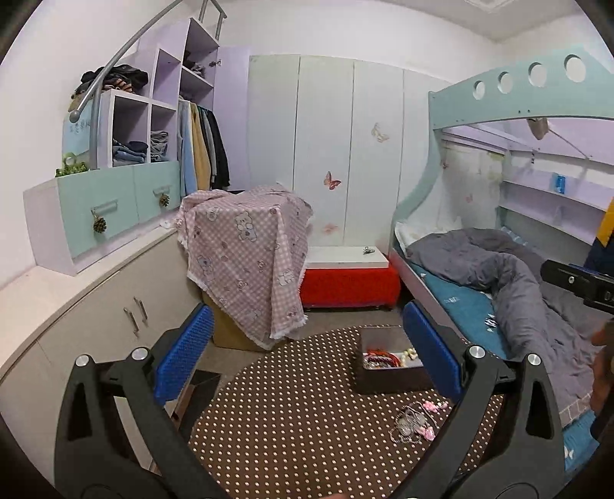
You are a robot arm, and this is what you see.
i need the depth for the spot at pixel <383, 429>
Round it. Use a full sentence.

The depth of the spot at pixel <383, 429> is 23 centimetres.

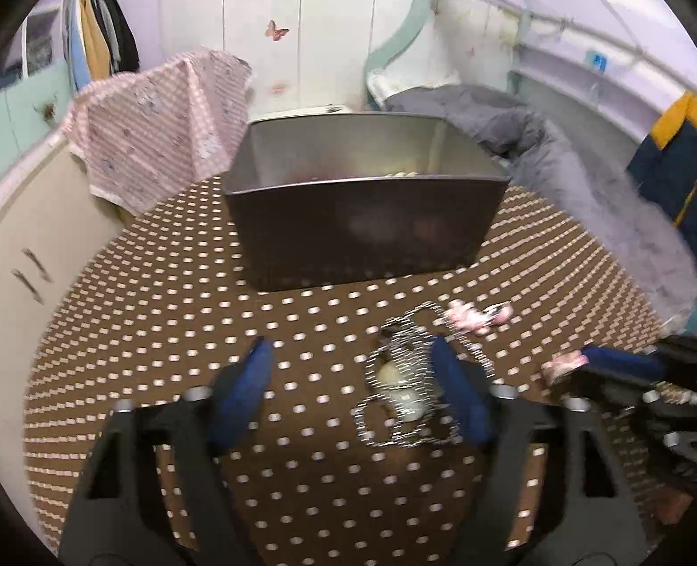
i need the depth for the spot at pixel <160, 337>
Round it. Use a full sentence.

The depth of the spot at pixel <160, 337> is 13 centimetres.

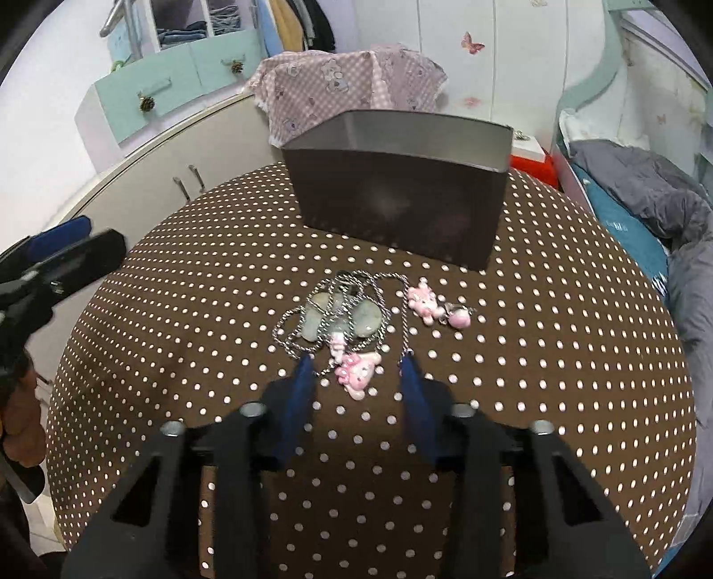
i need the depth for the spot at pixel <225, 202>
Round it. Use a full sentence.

The depth of the spot at pixel <225, 202> is 26 centimetres.

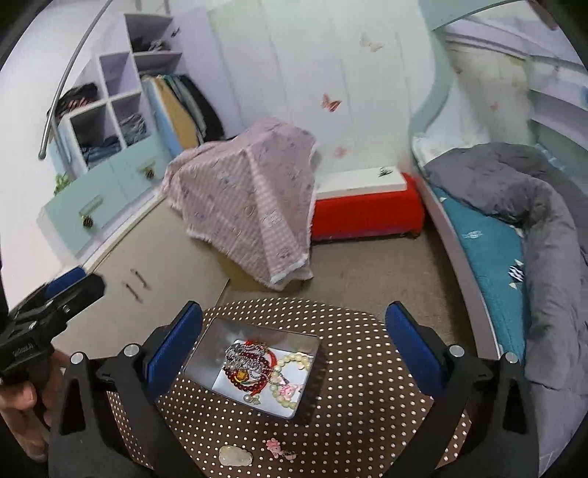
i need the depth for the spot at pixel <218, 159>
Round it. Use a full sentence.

The depth of the spot at pixel <218, 159> is 87 centimetres.

